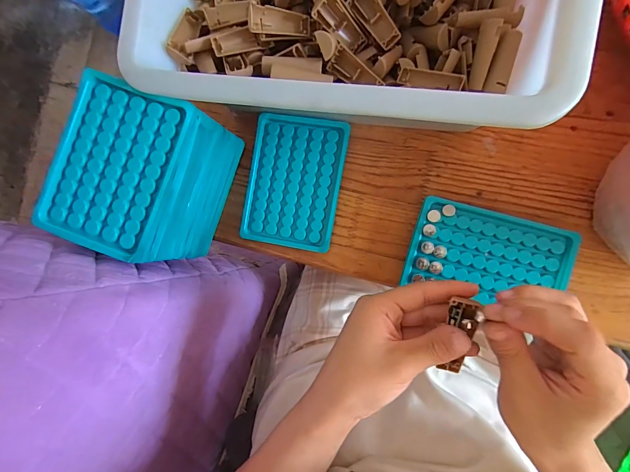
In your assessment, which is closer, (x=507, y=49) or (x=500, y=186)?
(x=507, y=49)

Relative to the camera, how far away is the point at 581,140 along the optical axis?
0.31 metres

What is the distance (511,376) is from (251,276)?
30.3 cm

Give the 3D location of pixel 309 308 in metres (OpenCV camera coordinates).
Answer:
(-0.007, 0.086, 0.407)

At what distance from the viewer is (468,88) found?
0.915 feet

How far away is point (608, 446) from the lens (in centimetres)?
38.0

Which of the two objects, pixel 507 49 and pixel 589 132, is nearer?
pixel 507 49

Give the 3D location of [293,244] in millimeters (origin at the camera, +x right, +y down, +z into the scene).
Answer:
(-23, 9, 357)

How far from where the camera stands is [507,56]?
0.27 metres

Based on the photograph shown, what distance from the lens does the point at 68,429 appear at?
22.2 cm

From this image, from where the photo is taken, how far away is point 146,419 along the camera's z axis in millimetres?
284

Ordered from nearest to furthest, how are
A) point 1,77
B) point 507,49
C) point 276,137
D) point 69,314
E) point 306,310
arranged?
point 69,314 → point 507,49 → point 276,137 → point 306,310 → point 1,77

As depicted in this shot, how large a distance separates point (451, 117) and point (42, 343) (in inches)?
11.08

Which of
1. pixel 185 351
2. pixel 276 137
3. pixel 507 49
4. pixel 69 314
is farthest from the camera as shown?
pixel 276 137

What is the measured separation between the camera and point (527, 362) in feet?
0.65

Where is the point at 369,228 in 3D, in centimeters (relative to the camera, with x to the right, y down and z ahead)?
(5.5, -0.8, 34.8)

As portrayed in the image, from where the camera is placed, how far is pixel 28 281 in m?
0.21

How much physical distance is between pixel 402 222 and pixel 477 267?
79 mm

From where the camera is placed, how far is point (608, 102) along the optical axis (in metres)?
0.31

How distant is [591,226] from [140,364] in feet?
1.29

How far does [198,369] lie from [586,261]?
374 millimetres

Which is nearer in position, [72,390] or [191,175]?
[72,390]

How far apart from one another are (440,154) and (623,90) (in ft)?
0.54
